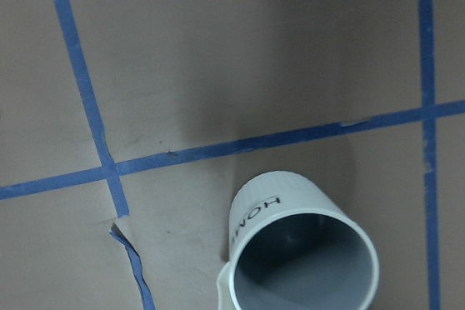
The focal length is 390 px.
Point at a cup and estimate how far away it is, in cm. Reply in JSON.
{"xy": [297, 281], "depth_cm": 28.0}
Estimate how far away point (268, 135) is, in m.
0.276
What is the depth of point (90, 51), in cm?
25.7
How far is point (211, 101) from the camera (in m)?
0.269
